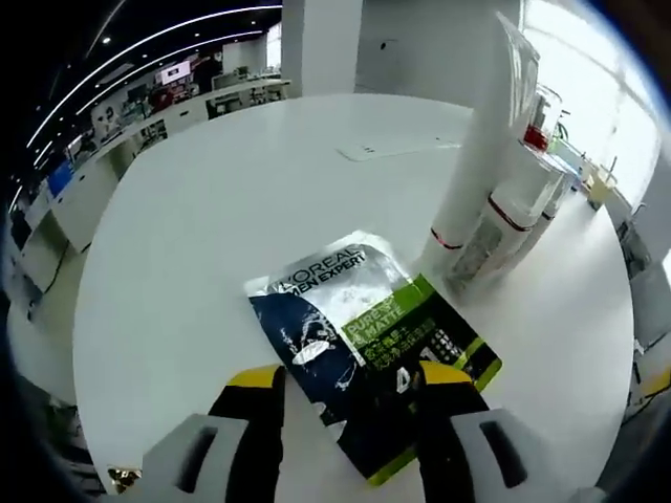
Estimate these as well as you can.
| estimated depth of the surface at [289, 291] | 14.5cm |
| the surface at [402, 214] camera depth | 20.7cm |
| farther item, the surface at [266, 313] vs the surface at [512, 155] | The surface at [266, 313] |
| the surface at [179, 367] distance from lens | 10.3cm |
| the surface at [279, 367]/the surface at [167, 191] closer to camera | The surface at [279, 367] |
